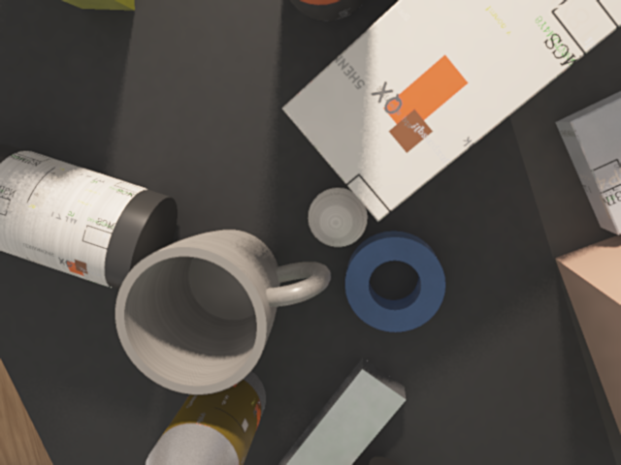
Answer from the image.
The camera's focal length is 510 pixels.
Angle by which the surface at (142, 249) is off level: 90 deg
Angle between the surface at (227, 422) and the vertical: 0 deg
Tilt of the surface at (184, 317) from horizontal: 83 deg
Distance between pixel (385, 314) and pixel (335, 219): 7 cm
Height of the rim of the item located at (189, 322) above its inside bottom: 8 cm
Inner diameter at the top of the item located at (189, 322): 7 cm
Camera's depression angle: 77 deg
